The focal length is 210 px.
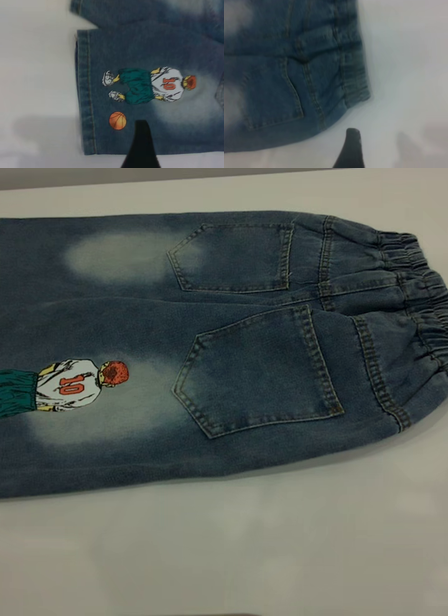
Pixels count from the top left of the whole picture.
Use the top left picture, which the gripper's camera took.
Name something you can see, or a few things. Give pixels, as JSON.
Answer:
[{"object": "basketball", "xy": [117, 120]}, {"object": "printed leg", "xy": [139, 86]}]

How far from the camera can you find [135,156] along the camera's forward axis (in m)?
0.088

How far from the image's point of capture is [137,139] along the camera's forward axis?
0.102m
